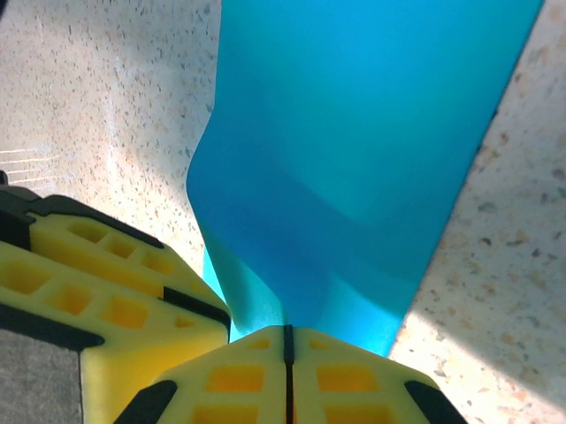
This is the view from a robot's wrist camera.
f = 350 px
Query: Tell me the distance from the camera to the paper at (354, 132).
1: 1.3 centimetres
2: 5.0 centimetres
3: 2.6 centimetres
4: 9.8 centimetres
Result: 4
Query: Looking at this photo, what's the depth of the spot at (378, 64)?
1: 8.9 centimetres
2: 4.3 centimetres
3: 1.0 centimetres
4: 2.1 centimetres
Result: 1
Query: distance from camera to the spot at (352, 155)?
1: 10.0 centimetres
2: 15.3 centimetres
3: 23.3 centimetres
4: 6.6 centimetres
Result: 1
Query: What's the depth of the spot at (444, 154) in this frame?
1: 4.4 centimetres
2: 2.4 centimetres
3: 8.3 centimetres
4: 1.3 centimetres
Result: 3
